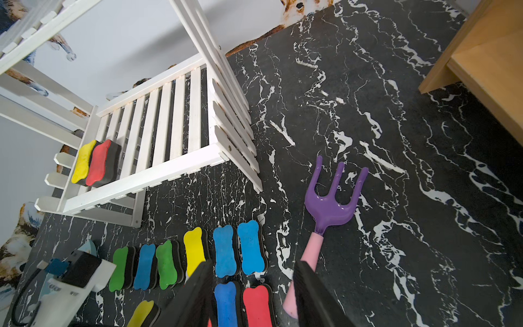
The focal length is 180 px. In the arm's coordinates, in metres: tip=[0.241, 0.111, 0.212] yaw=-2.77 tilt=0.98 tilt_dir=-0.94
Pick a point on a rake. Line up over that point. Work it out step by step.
Rake: pixel (327, 209)
Spot straight below the gripper: (305, 267)
Error right in the picture ≈ 0.042 m
Error up in the picture ≈ 0.071 m
Picture right, in the arm's axes = (cos(yaw), sin(yaw)) = (cos(-2.77), sin(-2.77)) = (-0.932, -0.363)
Picture up, in the arm's axes = (-sin(yaw), cos(yaw)) = (0.363, -0.932)
Move = error right × picture right + error up × picture up = 0.042 × (-0.932, -0.363) + 0.071 × (0.363, -0.932) = (-0.013, -0.081) m
Goal = tip + move = (0.241, 0.111) + (-0.013, -0.081) = (0.228, 0.030) m
Length of the move = √((-0.013)² + (-0.081)²) = 0.082 m
Already lined up (within 0.02 m)? 0.082 ≥ 0.02, so no
